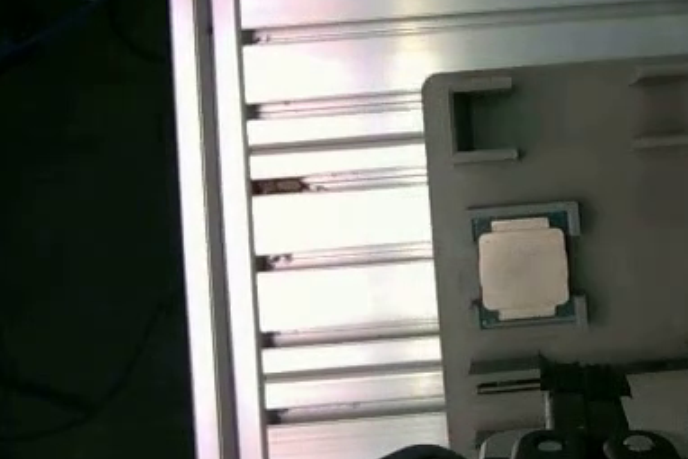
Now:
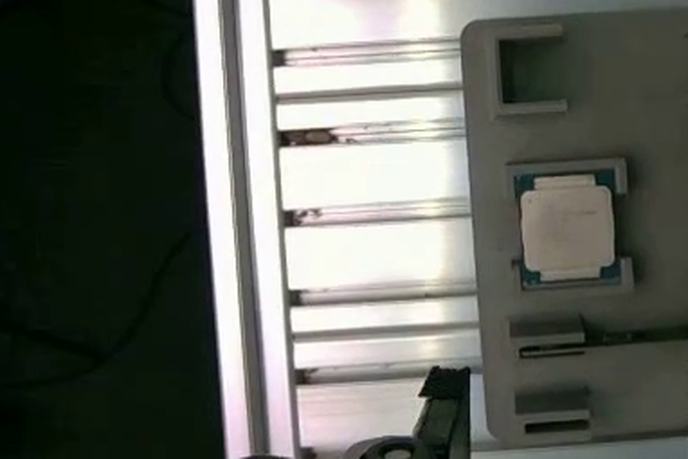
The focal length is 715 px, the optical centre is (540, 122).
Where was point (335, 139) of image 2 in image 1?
[306, 187]
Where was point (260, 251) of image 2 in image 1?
[233, 295]
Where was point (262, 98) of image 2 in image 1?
[236, 149]
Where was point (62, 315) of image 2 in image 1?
[53, 366]
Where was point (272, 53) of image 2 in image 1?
[247, 107]
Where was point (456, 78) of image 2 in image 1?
[419, 128]
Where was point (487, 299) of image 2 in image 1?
[448, 338]
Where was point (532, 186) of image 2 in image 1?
[489, 229]
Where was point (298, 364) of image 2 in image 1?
[269, 404]
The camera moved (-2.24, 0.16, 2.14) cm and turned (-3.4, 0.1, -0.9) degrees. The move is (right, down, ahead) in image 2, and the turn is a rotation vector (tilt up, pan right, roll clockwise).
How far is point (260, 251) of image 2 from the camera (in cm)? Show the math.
Same point in image 1: (233, 295)
Lens distortion: small
With the camera's turn undone = (233, 295) rotated by (3.4, -0.1, 0.9) degrees = (233, 246)
Shift in x = 233 - 260 = -27 px
Pixels from centre = 233 - 540 = -307 px
Depth = (focal length × move right - pixels from centre × move ahead) / shift = (715 × (-2.24) - (-307) × 2.14) / (-27) = (-1601.6 - (-656.98)) / (-27) = -944.62 / (-27) = 35.0 cm
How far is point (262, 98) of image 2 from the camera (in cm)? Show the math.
Same point in image 1: (236, 149)
Lens distortion: small
With the camera's turn undone = (236, 149) rotated by (3.4, -0.1, 0.9) degrees = (235, 102)
Shift in x = 235 - 262 = -27 px
Pixels from centre = 235 - 540 = -305 px
Depth = (focal length × move right - pixels from centre × move ahead) / shift = (715 × (-2.24) - (-305) × 2.14) / (-27) = (-1601.6 - (-652.7)) / (-27) = -948.9 / (-27) = 35.1 cm
